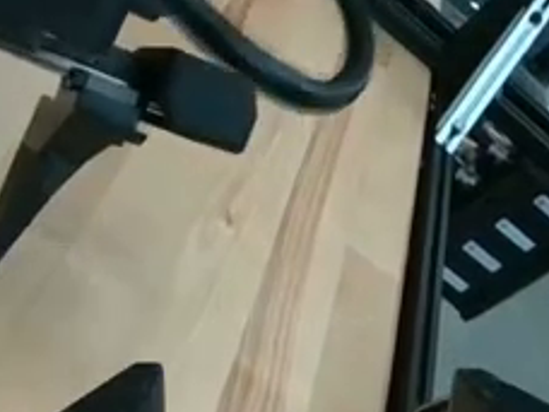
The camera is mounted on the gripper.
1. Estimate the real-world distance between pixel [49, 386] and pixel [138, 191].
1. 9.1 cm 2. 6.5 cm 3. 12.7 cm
3. 12.7 cm
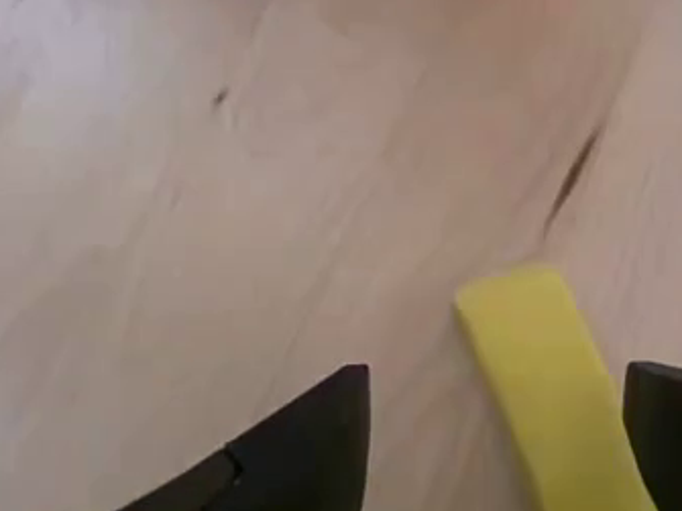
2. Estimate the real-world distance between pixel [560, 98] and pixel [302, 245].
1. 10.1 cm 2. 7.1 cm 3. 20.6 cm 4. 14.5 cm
2. 7.1 cm
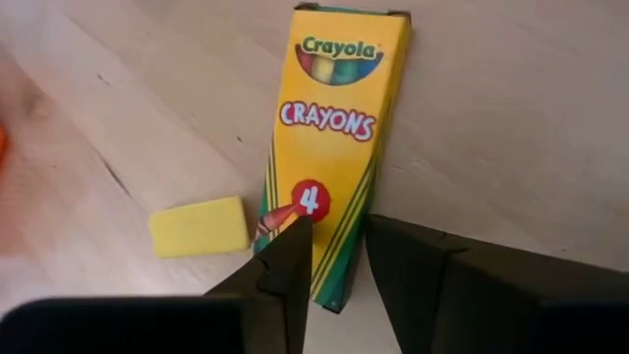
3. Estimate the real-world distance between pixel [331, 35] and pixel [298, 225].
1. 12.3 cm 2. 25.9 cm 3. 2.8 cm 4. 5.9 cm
4. 5.9 cm
